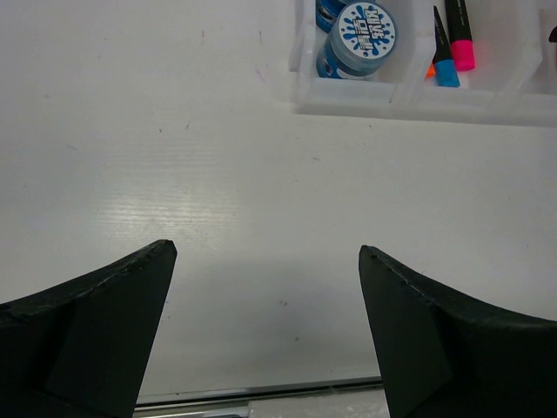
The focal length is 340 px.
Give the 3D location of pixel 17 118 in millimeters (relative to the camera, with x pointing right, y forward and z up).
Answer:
(-257, 333, 92)

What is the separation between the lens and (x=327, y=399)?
0.352m

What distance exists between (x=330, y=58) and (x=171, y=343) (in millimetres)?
327

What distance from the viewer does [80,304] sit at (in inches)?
3.22

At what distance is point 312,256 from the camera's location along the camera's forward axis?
36.9 centimetres

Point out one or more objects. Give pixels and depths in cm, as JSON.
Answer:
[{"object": "tray", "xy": [418, 103], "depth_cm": 36.9}]

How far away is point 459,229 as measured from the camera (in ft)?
1.315

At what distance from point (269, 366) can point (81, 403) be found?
0.292 meters

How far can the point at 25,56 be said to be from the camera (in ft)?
1.116

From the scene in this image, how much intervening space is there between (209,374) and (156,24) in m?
0.370

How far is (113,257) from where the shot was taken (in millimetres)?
336

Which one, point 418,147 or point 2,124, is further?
point 418,147

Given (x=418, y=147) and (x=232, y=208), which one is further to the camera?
(x=418, y=147)

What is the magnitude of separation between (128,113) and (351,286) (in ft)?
0.979

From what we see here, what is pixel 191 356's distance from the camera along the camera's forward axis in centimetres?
33.9

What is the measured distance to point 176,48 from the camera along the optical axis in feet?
1.200

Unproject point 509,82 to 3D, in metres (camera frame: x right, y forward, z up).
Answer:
(0.251, 0.367, 0.141)

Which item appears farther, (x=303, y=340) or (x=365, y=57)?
(x=303, y=340)
